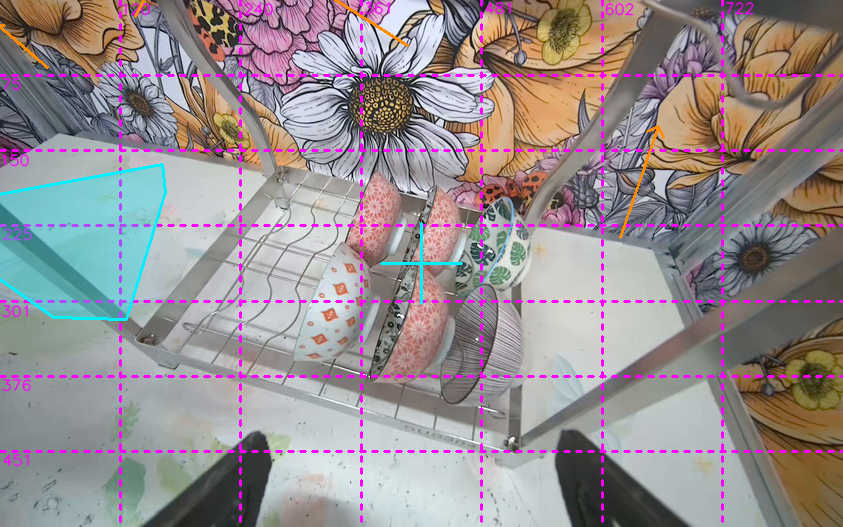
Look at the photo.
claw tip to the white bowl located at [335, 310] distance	17.0 cm.
